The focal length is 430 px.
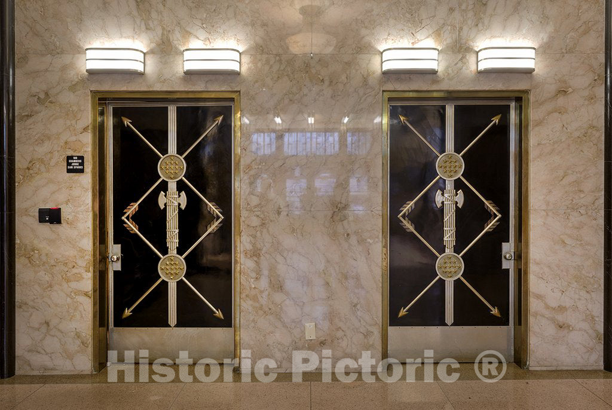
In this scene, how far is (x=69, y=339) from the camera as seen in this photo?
3.13m

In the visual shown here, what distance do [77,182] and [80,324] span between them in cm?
104

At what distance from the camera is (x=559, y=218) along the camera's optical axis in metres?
3.14

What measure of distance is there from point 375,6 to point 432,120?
93 cm

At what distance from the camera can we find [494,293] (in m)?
3.29

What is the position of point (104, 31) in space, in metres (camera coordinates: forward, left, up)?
(3.08, 1.45, 1.25)

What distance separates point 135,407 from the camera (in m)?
2.68

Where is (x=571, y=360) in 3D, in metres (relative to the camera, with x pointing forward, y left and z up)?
(3.17, -1.97, -1.15)

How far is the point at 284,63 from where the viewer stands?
3.10 m

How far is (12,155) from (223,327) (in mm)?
1974

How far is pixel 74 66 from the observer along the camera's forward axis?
10.1 feet

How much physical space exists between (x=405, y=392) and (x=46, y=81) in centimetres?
332

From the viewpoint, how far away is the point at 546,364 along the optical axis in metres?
3.17

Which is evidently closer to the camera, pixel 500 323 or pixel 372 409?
pixel 372 409

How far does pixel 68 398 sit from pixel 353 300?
2006 mm

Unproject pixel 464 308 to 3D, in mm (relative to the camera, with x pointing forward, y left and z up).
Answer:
(3287, -1214, -792)

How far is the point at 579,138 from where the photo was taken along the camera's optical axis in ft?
10.2

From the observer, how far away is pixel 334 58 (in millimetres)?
3102

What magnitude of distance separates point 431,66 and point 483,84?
0.43 m

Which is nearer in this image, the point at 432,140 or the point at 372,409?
the point at 372,409
